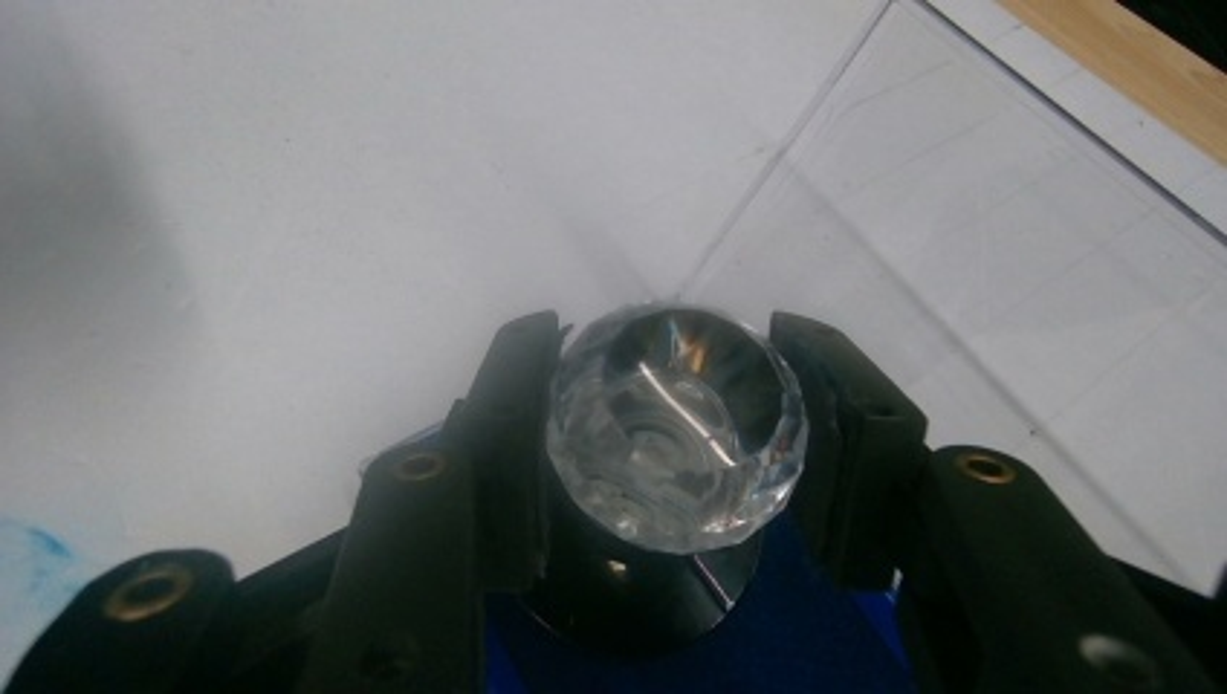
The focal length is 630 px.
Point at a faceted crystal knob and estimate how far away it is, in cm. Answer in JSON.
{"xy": [675, 438], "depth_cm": 8.8}
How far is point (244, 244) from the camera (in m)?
0.178
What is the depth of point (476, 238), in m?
0.187
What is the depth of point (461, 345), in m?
0.170
